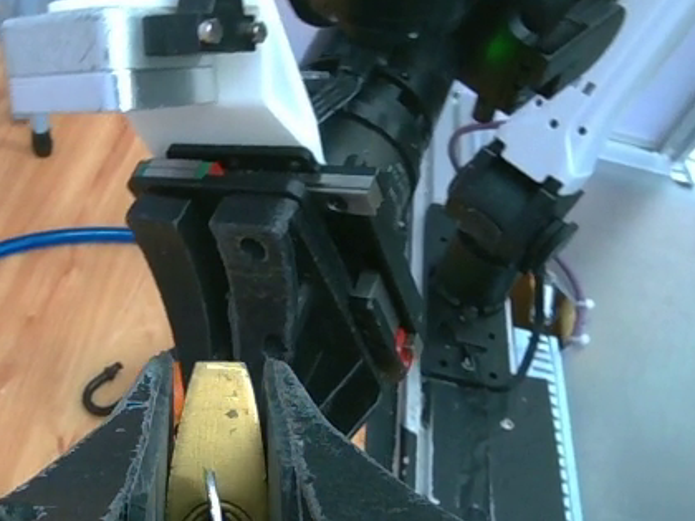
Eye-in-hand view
* **d_depth(point 103,358, point 518,85):** 21.0 cm
* **camera depth of point 388,205:** 21.2 cm
* **sensor-to-point 212,214 distance:** 20.4 cm
* **depth reading for point 108,404:** 47.9 cm
* **less depth (point 596,204 vs point 482,268):** point 482,268
